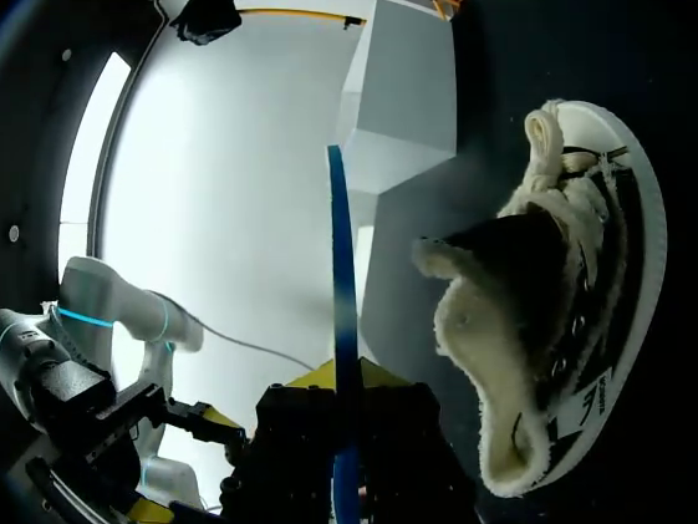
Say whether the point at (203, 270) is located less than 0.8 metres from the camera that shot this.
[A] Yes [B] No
[B]

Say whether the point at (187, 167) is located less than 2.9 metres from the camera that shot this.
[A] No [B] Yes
[B]

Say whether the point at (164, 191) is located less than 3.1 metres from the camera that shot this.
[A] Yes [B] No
[A]

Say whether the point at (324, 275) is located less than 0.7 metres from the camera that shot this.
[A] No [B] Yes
[A]

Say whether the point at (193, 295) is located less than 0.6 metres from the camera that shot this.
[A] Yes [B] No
[B]

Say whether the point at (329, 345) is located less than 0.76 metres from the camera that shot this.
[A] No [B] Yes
[A]

